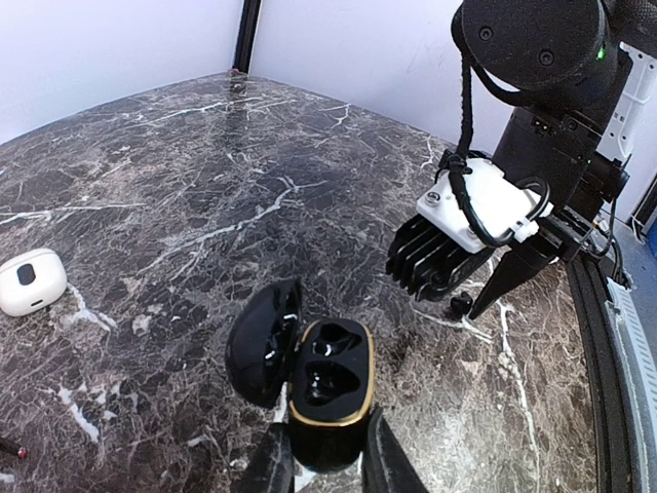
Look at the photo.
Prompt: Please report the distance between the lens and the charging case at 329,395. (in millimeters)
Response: Approx. 88 millimeters

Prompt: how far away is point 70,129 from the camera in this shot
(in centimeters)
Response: Approx. 37.3 centimeters

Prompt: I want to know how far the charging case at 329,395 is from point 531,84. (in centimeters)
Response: Approx. 12.1 centimeters

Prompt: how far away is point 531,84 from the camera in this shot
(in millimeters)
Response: Approx. 99 millimeters

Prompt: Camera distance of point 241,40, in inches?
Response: Approx. 29.0 inches

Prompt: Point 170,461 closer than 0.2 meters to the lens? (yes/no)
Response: Yes

